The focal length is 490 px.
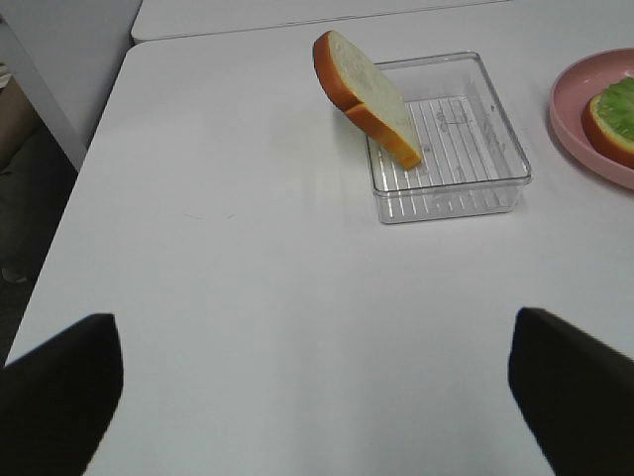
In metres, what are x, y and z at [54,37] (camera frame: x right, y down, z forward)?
(-0.282, -0.194, 0.535)

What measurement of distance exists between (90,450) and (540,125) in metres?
0.513

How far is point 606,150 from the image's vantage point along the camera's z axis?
458 millimetres

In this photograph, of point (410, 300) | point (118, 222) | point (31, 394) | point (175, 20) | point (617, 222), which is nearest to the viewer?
point (31, 394)

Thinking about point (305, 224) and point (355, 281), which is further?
point (305, 224)

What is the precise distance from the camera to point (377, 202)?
0.437m

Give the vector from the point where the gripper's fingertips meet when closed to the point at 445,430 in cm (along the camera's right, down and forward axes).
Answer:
(8.7, 11.2, 21.0)

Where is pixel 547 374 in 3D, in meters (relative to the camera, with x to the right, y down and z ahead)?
(0.049, 0.034, 0.105)

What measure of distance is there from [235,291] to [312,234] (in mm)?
87

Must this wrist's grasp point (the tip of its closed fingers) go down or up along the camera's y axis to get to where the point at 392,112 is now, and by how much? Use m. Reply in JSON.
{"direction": "up", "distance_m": 0.132}

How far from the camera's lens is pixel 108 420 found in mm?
114

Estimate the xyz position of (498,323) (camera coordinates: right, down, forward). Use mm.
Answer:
(140, 82, 376)

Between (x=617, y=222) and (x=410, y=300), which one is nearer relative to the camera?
(x=410, y=300)

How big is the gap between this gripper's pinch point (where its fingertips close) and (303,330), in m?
0.273

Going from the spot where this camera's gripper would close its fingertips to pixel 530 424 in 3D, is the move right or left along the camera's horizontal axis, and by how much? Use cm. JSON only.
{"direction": "right", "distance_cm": 4.9}

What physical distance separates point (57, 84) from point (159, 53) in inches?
6.82

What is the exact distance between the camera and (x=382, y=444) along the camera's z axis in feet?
1.077

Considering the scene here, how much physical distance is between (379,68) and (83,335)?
47.6 cm

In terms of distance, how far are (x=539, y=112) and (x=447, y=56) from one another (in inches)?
4.52

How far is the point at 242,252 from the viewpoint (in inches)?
17.44

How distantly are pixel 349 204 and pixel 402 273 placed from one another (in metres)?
0.091

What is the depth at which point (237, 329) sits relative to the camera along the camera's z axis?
394 mm

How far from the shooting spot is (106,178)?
52.2 centimetres

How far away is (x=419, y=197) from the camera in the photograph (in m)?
0.424

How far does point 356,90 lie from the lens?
1.404ft

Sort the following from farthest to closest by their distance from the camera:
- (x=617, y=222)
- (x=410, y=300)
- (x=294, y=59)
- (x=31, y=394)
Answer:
(x=294, y=59) > (x=617, y=222) > (x=410, y=300) > (x=31, y=394)

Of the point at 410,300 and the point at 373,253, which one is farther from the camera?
the point at 373,253
